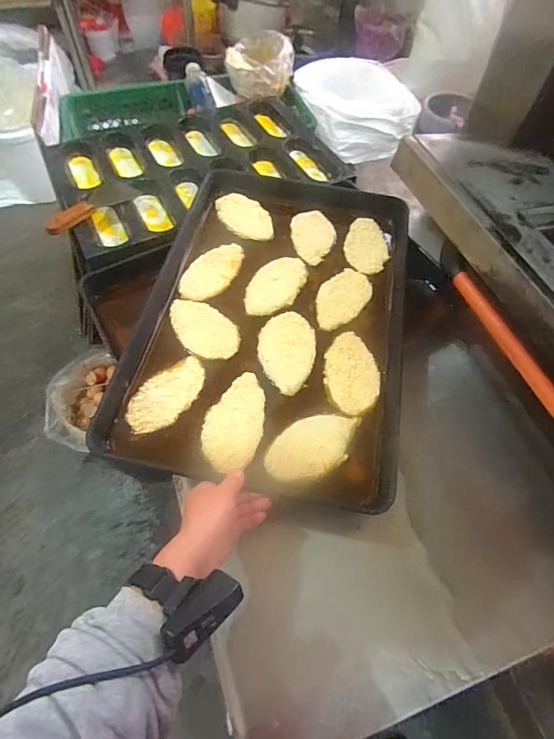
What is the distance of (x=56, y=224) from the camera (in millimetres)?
755

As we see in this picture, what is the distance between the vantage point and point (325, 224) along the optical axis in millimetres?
781

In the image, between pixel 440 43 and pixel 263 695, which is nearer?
pixel 263 695

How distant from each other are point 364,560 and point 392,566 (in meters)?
0.040

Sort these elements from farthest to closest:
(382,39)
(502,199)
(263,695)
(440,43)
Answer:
(382,39)
(440,43)
(502,199)
(263,695)

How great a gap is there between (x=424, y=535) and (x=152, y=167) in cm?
93.3

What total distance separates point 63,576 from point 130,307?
89.6 centimetres

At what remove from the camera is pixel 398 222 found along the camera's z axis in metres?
0.765

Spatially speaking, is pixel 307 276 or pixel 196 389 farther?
pixel 307 276

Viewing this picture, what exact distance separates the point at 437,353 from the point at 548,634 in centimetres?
43.4

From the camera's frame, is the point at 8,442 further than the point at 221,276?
Yes

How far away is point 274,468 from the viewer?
54.3 centimetres

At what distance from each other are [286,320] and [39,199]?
1.956 m

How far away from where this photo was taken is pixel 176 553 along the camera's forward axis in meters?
0.388

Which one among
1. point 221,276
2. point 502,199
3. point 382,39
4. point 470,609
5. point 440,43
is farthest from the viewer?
point 382,39

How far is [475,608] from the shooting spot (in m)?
0.538

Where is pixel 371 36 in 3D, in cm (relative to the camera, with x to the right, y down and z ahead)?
(50.9, -179.0, 217.0)

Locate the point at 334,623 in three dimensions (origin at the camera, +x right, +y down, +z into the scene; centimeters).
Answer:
(7.2, 32.2, 51.3)

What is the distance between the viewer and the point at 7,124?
5.721 ft

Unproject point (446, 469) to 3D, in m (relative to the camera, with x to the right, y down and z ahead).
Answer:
(0.268, 0.158, 0.638)

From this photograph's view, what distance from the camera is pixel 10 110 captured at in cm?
173.3

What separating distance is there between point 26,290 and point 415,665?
6.199 ft

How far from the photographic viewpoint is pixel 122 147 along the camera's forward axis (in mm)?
1007
